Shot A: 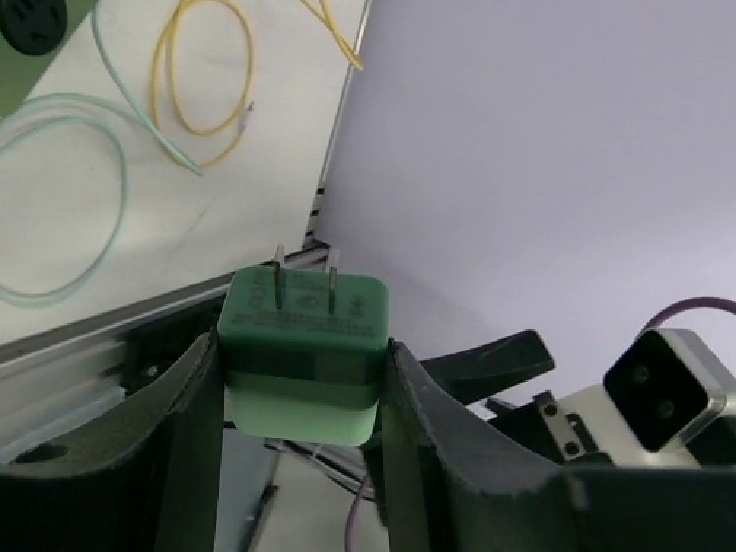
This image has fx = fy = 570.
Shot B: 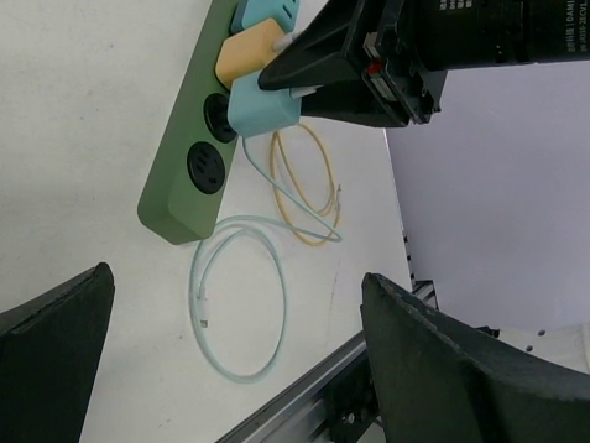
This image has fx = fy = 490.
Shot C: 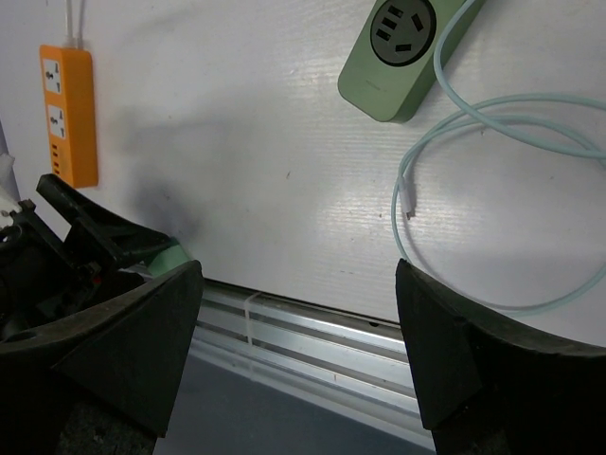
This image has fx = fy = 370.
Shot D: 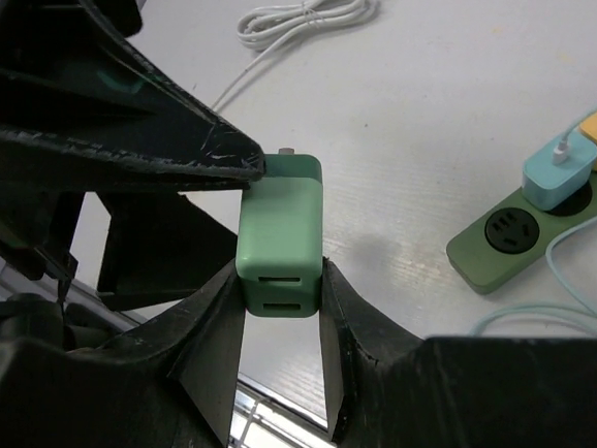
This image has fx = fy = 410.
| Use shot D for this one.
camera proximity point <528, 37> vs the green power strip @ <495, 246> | the green power strip @ <495, 246> |
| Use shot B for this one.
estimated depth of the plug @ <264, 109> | 12 in |
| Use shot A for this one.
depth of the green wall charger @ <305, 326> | 5 in |
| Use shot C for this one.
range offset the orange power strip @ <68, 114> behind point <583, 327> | 8 in |
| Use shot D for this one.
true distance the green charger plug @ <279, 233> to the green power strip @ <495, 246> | 9 in |
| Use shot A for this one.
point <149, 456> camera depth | 3 in |
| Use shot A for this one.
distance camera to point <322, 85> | 24 in |
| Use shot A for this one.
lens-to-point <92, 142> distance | 14 in |
